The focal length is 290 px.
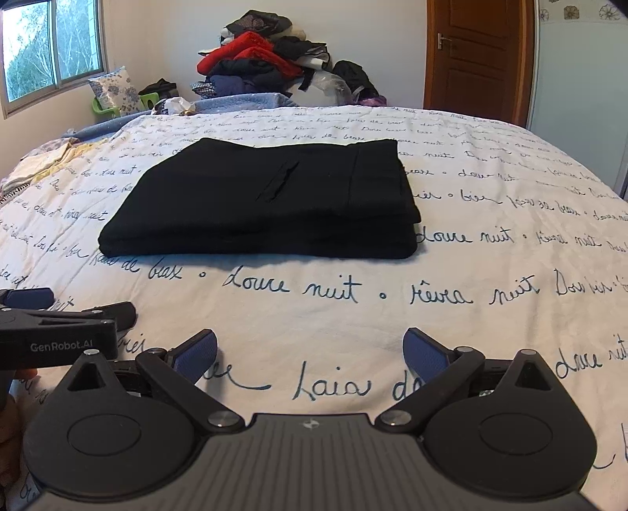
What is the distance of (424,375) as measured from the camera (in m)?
0.11

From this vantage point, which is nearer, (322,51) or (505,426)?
(505,426)

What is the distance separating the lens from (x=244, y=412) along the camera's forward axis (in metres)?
0.13

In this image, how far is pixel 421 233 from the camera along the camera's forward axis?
22.5 centimetres

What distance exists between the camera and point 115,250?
0.22m

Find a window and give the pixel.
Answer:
(51,47)

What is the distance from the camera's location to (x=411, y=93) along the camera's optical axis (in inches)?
80.62

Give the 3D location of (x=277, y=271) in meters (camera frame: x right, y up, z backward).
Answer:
(-0.024, -0.003, -0.202)

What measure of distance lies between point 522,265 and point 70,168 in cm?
77.3

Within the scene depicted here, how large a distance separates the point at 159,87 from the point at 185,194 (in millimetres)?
2820

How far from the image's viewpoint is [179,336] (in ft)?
0.54

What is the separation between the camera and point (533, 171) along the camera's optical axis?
0.33m

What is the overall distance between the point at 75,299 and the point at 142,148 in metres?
0.44

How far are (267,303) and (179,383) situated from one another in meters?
0.11

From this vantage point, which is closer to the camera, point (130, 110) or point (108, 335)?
point (108, 335)

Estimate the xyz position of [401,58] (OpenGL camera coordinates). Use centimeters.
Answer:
(71.9, 167.6, -186.9)

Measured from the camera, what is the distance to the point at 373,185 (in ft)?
0.74

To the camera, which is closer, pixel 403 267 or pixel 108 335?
pixel 108 335
